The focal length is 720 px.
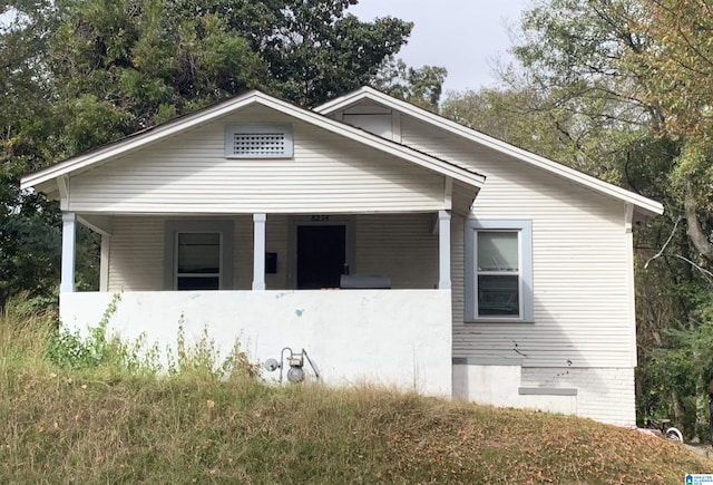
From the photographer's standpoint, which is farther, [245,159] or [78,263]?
[78,263]

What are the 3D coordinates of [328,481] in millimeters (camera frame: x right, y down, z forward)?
(-306, 2566, 7734)

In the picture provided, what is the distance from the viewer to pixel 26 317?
12633 mm

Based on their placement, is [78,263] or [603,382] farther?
[78,263]

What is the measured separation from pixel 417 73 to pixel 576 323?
986 inches

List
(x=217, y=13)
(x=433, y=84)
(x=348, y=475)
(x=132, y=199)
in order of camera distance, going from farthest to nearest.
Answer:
(x=433, y=84) > (x=217, y=13) > (x=132, y=199) > (x=348, y=475)

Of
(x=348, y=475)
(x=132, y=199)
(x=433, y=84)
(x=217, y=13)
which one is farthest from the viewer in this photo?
(x=433, y=84)

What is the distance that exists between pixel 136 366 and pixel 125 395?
4.02ft

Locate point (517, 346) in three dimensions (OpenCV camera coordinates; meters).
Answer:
(2.85, 1.83, 12.73)

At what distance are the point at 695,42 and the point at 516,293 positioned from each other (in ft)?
16.6

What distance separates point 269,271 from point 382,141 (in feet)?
13.7

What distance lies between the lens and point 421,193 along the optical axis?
1073 cm

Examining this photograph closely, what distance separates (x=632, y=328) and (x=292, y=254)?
624 cm

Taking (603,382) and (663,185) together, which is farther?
(663,185)

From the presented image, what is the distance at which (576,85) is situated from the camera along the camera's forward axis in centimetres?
2031

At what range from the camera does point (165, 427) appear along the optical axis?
8219 millimetres

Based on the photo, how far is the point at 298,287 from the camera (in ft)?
44.8

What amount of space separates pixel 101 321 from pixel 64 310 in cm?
61

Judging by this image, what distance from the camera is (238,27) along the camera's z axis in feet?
91.5

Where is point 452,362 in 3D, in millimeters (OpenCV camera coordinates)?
(1486, 1856, 11086)

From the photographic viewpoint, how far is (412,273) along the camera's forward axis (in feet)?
43.8

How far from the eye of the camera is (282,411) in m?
8.50

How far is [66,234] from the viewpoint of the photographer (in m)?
10.7
